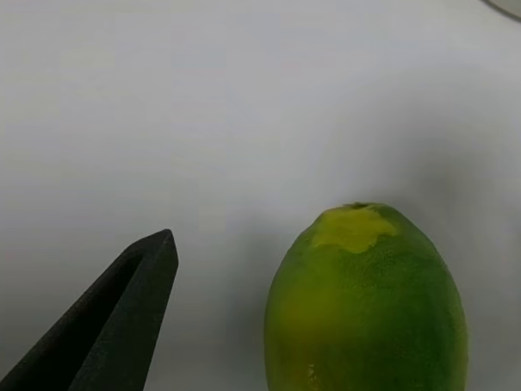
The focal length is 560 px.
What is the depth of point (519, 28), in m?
0.276
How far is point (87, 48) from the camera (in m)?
0.224
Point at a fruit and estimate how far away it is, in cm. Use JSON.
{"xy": [364, 322], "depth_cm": 15.8}
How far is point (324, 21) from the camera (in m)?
0.252
